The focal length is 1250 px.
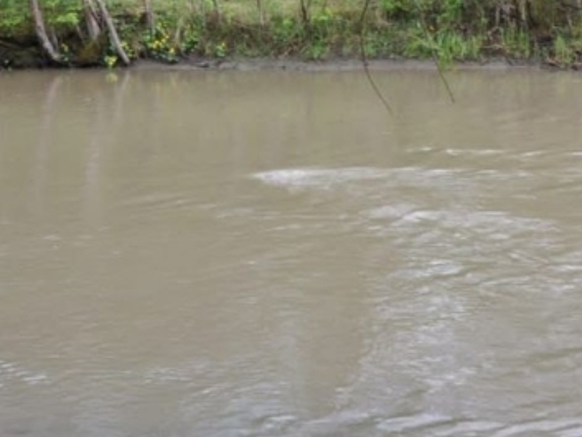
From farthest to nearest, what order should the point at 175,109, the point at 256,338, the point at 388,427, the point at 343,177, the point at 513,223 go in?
the point at 175,109 → the point at 343,177 → the point at 513,223 → the point at 256,338 → the point at 388,427

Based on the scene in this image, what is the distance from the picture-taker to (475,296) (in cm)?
867

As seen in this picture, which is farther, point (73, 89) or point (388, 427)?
point (73, 89)

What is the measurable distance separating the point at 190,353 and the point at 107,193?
16.5 ft

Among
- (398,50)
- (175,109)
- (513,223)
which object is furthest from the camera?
(398,50)

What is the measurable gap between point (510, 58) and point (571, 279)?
12.5 metres

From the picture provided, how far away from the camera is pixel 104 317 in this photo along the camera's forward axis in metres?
8.41

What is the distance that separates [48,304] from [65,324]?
515 millimetres

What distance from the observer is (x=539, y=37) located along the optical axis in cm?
2127

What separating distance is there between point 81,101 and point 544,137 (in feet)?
24.7

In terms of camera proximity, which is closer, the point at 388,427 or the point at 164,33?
the point at 388,427

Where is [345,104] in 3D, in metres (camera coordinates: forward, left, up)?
(18.01, -0.79, 1.64)

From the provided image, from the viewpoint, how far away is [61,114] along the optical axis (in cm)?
1781

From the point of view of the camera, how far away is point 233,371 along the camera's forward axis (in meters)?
7.33

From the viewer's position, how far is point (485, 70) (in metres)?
20.7

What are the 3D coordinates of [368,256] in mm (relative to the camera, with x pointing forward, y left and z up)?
(9788, -609, -296)

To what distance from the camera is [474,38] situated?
2132cm

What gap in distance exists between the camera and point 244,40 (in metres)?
22.6

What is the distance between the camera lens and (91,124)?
55.4 ft

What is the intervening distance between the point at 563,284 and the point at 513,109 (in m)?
8.36

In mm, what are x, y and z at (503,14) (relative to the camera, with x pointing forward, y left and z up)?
(21623, -3707, 3566)

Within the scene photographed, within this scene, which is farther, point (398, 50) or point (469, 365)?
point (398, 50)

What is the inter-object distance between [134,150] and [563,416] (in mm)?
9125
